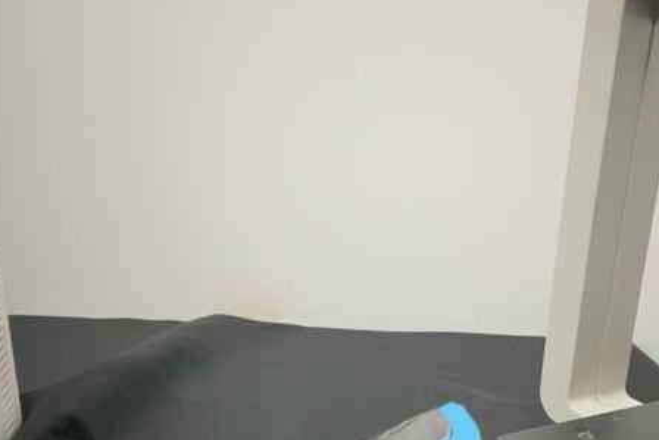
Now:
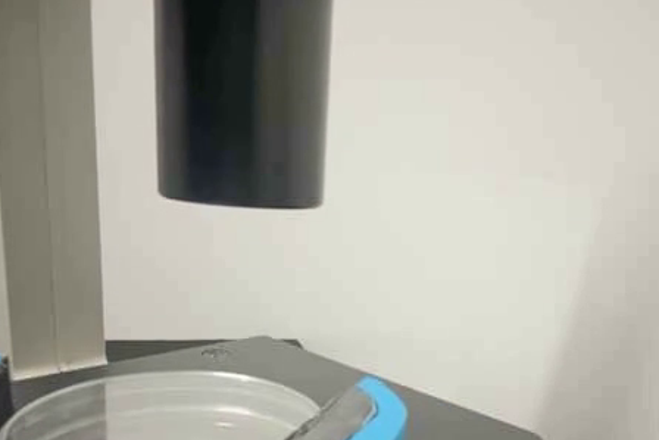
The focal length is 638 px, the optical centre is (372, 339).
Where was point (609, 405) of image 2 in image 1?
out of view
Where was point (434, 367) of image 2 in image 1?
out of view
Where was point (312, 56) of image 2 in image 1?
out of view
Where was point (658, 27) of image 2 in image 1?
out of view
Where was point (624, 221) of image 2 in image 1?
out of view
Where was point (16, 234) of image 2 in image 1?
[590, 288]
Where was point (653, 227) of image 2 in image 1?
out of view
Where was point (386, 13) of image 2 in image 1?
out of view
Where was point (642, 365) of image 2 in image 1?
out of view
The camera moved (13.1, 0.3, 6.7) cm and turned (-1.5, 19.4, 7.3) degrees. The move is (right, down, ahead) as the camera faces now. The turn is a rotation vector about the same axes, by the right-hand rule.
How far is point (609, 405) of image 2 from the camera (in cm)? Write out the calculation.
Same point in image 1: out of view, so can't triangulate
Depth by eye: about 42.5 cm
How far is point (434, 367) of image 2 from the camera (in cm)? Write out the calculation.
Same point in image 1: out of view, so can't triangulate
Depth by eye: about 49.7 cm
